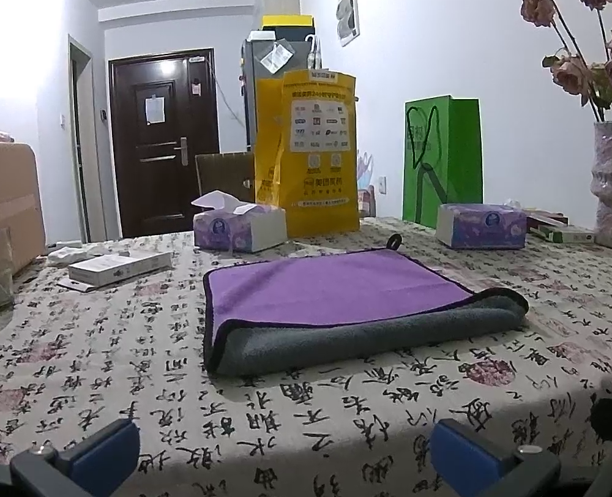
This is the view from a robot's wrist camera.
Seen from the camera, which is farther off, the surface at (341,56) or the towel located at (350,301)?
surface at (341,56)

The surface at (104,408) is how far from the camera in centimeters? Digits only.
28.3

How much farther from the viewer is the surface at (128,261) than the surface at (608,333) in centimeters? Digits only.
26.8

What's the camera's distance to the surface at (159,8) in centimeters? Digits only.
429.8

What's the range from the camera to the surface at (32,26) in centimeters? Digits only.
248.1

How far back from the lens is the surface at (10,430) in centimeters? Digits only.
24.8

